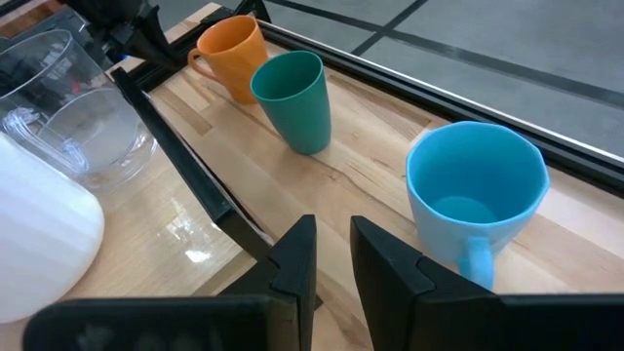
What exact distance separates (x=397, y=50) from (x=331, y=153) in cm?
165.0

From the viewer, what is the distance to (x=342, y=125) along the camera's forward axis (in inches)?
15.92

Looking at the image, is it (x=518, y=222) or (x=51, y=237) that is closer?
(x=51, y=237)

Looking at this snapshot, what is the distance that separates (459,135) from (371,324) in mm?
198

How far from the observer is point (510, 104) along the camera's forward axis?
1.376 meters

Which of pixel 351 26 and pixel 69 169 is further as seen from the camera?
pixel 351 26

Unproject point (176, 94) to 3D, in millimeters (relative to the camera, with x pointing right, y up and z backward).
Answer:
(-232, 138, -552)

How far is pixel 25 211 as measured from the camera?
0.472ft

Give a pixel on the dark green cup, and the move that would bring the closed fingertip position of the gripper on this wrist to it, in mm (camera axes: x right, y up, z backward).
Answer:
(292, 97), offset (-28, 90, -194)

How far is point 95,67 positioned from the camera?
0.204m

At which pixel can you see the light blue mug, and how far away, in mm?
[476,195], 281 mm

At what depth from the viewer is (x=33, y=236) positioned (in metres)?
0.147

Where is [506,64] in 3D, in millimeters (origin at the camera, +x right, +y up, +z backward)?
(946, 523, -1523)

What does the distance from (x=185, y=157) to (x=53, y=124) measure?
78 mm

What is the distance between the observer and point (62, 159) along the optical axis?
17.0cm

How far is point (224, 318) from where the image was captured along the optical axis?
3.5 cm

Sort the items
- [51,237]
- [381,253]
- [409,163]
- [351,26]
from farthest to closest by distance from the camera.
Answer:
1. [351,26]
2. [409,163]
3. [51,237]
4. [381,253]

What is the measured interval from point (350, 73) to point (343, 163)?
6.32 inches

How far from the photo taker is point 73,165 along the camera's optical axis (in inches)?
7.03
